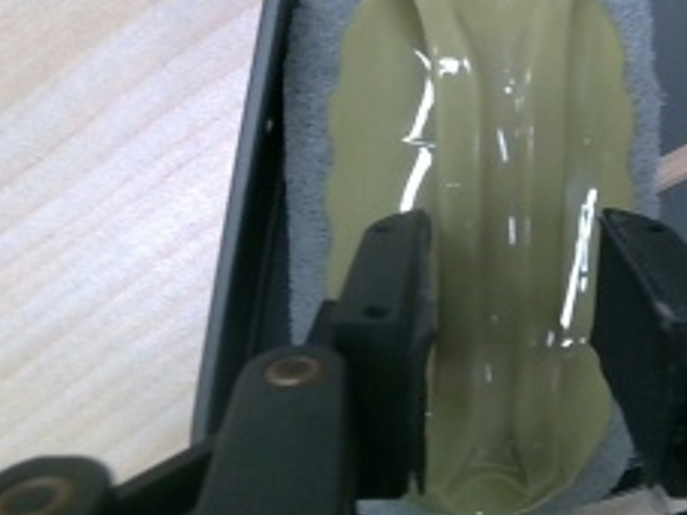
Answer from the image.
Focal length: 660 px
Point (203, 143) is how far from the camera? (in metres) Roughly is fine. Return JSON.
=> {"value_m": 0.16}
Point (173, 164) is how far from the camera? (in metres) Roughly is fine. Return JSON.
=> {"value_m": 0.17}
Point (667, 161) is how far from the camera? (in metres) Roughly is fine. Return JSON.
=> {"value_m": 0.15}
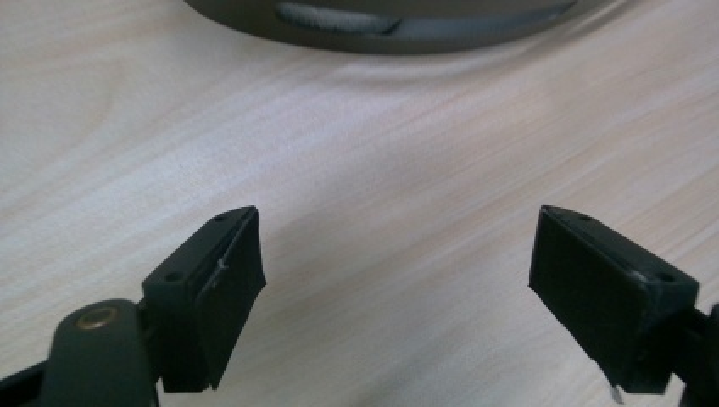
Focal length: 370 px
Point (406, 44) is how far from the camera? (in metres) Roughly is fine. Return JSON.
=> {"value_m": 0.14}
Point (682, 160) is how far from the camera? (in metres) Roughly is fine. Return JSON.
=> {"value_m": 0.18}
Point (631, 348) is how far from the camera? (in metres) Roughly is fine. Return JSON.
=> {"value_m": 0.07}
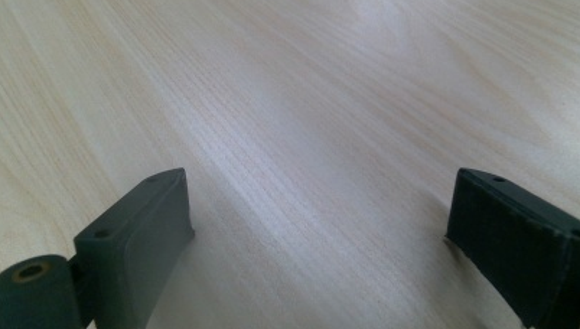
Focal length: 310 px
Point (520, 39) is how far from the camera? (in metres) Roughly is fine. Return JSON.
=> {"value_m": 0.15}
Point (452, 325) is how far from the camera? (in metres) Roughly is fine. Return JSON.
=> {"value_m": 0.09}
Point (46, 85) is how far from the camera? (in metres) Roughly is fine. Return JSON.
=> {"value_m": 0.13}
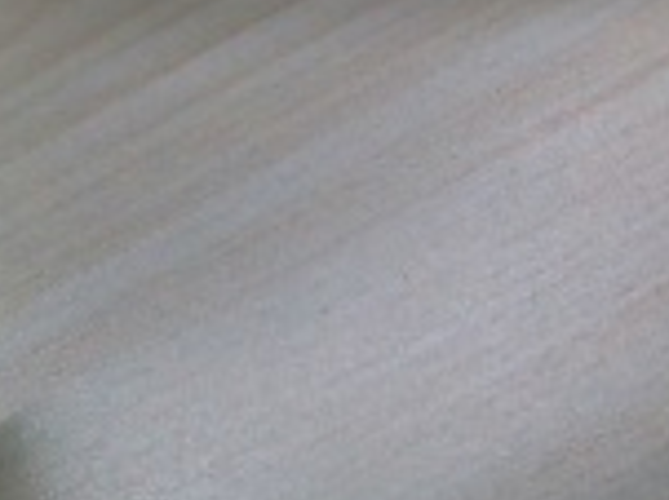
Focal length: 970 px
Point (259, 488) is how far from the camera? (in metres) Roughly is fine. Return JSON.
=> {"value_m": 0.10}
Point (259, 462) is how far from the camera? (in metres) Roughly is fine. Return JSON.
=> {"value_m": 0.10}
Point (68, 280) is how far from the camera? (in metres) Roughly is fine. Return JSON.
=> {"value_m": 0.11}
